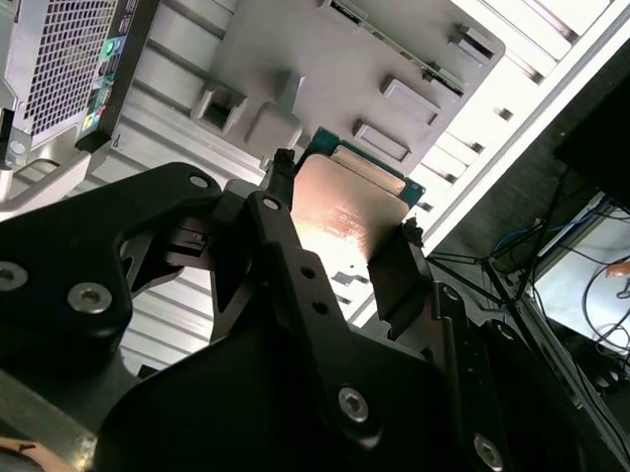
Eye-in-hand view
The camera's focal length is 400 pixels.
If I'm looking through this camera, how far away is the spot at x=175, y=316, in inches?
20.9in

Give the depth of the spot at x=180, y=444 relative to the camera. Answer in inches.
2.1in

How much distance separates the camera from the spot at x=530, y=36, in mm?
349mm

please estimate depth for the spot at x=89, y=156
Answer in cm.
34.9cm

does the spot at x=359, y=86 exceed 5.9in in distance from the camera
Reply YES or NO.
YES

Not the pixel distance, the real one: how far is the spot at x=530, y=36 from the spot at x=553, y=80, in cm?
4.8cm

